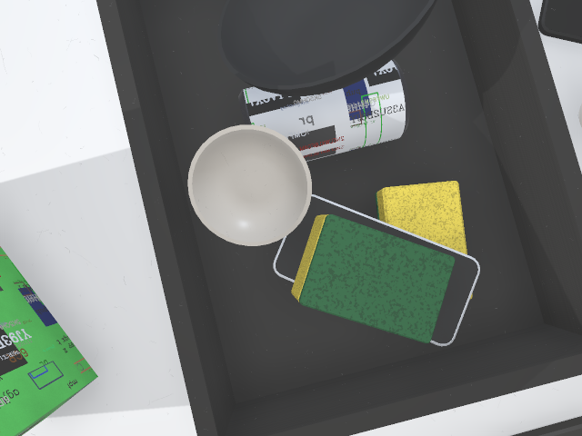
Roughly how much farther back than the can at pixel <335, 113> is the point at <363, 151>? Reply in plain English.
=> by 63 mm
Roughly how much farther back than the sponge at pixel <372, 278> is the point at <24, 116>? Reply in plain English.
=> by 94 mm
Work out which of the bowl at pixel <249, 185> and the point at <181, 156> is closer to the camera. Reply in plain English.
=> I'd say the bowl at pixel <249, 185>.
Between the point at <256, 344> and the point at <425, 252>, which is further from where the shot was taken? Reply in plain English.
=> That's the point at <256, 344>.
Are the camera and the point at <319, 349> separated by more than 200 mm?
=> Yes
